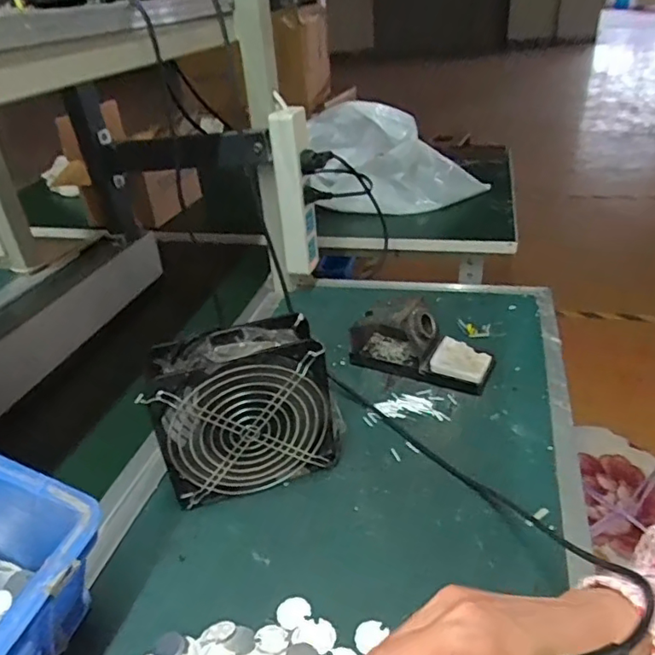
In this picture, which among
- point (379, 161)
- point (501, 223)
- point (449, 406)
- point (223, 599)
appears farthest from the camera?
point (501, 223)

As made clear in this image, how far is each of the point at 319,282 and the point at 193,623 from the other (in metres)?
0.523

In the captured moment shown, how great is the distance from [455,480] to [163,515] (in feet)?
0.881

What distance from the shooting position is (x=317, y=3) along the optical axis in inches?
86.70

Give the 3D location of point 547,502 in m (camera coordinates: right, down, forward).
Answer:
(0.191, 0.152, 0.474)

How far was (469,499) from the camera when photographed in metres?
0.482

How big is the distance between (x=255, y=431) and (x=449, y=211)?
754 millimetres

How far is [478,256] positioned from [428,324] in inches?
15.71

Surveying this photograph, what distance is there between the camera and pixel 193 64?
73.0cm

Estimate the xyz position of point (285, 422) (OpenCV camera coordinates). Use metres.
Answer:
(-0.037, 0.083, 0.480)

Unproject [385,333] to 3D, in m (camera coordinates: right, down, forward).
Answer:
(0.073, 0.008, 0.694)

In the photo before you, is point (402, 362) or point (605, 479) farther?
point (605, 479)

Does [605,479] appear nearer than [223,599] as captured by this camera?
No

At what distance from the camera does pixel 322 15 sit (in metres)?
2.293

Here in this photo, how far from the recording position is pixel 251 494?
503 millimetres

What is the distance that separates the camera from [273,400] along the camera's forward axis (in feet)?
1.523

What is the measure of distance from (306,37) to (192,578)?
7.770 feet

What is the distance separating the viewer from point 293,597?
0.419 meters

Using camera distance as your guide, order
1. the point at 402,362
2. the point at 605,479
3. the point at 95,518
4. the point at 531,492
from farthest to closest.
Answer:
the point at 605,479 → the point at 402,362 → the point at 531,492 → the point at 95,518

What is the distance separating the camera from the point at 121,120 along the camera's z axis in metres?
1.170

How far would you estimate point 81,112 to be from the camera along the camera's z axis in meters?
0.702

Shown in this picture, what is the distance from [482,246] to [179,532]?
69.2cm

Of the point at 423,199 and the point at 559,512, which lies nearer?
the point at 559,512
